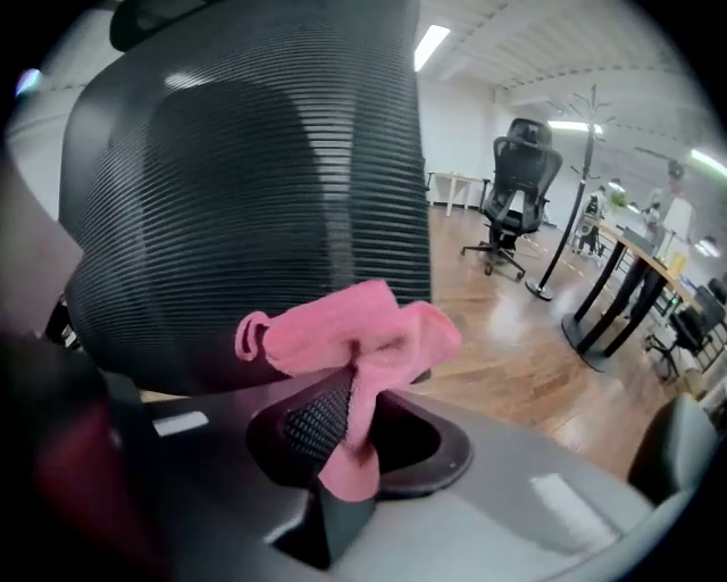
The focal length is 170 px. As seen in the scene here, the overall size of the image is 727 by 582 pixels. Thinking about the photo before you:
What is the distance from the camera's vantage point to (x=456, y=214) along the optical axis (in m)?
2.807

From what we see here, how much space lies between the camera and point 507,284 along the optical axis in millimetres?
1132

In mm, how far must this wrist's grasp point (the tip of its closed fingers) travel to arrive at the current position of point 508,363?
955

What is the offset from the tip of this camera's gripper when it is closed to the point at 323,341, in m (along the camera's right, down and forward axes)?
(-0.018, -0.020, -0.009)

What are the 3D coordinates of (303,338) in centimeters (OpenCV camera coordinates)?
(-3.7, 3.1, 9.6)

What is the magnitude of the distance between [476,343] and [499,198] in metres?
1.098

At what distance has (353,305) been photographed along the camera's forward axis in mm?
99

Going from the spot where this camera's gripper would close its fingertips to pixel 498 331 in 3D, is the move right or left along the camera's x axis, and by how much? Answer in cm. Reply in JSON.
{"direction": "right", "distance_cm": 75.3}

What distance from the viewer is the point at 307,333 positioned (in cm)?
9.7

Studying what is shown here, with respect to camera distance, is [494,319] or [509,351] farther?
[494,319]

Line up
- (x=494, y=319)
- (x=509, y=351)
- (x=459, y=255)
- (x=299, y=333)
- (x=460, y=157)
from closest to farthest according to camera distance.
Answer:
1. (x=299, y=333)
2. (x=509, y=351)
3. (x=494, y=319)
4. (x=459, y=255)
5. (x=460, y=157)

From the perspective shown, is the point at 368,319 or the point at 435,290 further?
the point at 435,290

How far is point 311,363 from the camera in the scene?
9.8 centimetres

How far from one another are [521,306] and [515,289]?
0.644 feet

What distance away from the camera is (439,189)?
3.054 metres

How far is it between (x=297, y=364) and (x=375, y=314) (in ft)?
0.190

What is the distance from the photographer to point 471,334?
31.79 inches

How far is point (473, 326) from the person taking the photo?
0.849 m

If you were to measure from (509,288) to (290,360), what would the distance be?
153.2 cm

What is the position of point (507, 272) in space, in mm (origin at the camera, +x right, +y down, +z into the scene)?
(1265, -125, 1273)

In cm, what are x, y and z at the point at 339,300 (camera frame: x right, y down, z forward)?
(-1.6, 0.9, 10.0)

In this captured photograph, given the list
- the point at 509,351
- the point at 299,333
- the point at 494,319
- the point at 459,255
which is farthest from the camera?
the point at 459,255

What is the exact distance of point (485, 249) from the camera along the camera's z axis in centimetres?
137.1

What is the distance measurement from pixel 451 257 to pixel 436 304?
0.702 m

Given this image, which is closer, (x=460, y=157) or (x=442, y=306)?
(x=442, y=306)

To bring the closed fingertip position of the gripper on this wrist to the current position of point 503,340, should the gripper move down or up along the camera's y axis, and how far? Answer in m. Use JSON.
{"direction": "down", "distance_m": 0.242}

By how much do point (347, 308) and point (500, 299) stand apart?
131.3 centimetres
